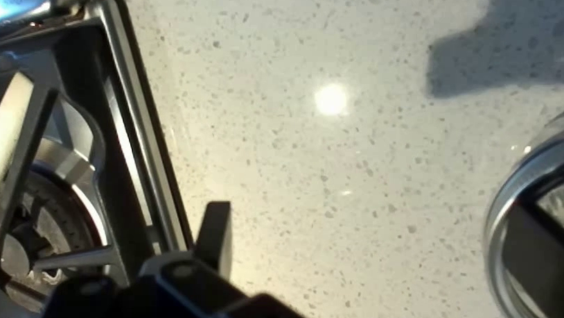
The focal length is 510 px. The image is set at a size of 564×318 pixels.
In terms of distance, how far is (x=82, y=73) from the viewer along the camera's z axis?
0.872 ft

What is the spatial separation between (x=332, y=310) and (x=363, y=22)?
15.9cm

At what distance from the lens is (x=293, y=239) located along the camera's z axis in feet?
0.93

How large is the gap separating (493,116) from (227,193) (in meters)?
0.15

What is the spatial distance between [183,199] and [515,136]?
18.5cm

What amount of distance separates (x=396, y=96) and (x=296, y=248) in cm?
10.4

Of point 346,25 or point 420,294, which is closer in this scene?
point 346,25

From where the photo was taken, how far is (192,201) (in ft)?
1.00

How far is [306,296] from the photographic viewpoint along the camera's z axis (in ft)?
0.96

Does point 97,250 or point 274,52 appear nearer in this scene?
point 274,52

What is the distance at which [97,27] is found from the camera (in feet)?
0.90

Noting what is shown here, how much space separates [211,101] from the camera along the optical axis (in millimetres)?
277

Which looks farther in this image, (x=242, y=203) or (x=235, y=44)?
(x=242, y=203)

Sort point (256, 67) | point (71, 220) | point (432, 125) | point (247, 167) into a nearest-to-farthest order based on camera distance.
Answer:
1. point (432, 125)
2. point (256, 67)
3. point (247, 167)
4. point (71, 220)

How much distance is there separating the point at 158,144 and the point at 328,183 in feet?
0.35

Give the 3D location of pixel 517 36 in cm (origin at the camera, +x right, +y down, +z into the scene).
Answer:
(9.5, -5.0, 20.9)

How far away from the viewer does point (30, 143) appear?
286 mm

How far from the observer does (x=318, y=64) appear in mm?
247

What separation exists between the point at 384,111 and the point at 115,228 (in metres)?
0.16

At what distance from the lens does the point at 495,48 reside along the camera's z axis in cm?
21.4

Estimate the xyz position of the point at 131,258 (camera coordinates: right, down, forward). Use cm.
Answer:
(-8.6, 5.7, 28.7)

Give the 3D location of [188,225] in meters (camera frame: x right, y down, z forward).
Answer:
(-0.058, 0.041, 0.313)

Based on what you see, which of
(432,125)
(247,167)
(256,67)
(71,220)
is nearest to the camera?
(432,125)
